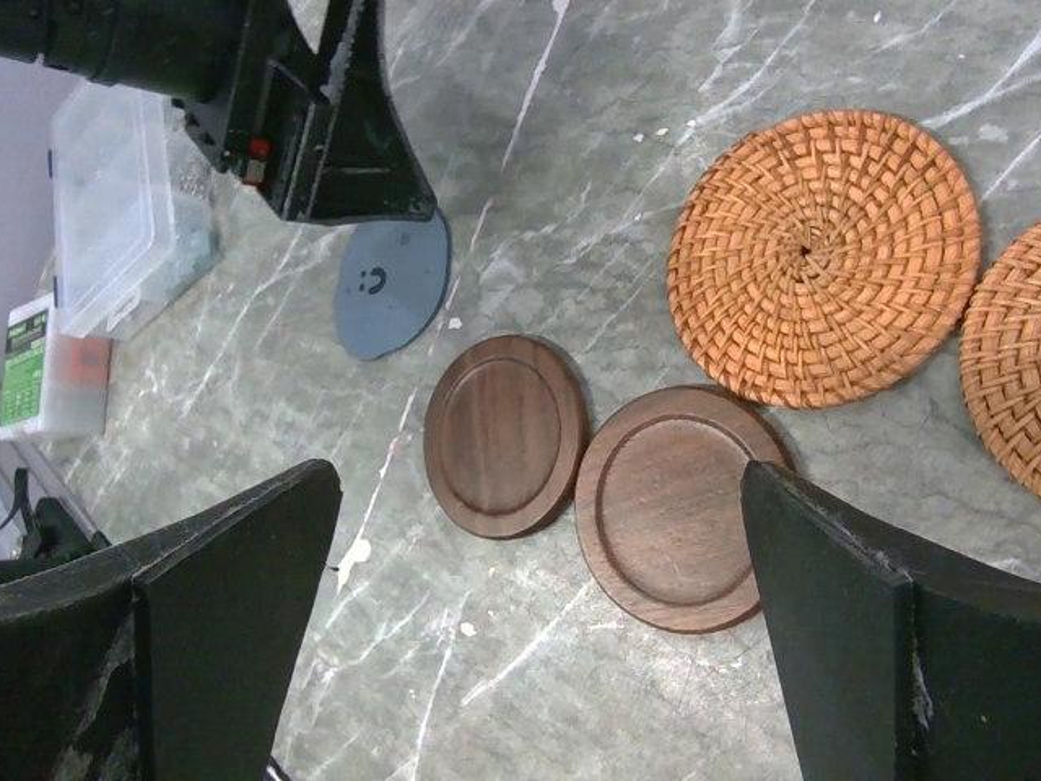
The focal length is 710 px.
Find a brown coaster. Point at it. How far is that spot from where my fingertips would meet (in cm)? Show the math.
Where the fingertips would meet: at (538, 476), depth ≈ 14.9 cm
Brown coaster: at (508, 427), depth ≈ 31.0 cm
Ahead = object depth − fingertip depth = 31.0 − 14.9 = 16.1 cm
Right of the fingertips ≈ -1.9 cm
Down from the fingertips ≈ -0.1 cm
Distance = √(ahead² + right² + down²) = √(16.1² + (-1.9)² + (-0.1)²) = 16.2 cm
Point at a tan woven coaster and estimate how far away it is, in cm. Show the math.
Location: (823, 259)
Opposite edges: (669, 258), (978, 258)
Size in the image = 978 − 669 = 309 px
Actual size ≈ 10.6 cm
Distance = focal length × actual size ÷ size in the image = 710 × 10.6 ÷ 309 = 24.4 cm
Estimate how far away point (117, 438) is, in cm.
52.2
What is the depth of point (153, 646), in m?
0.08
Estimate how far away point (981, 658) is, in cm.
6.4
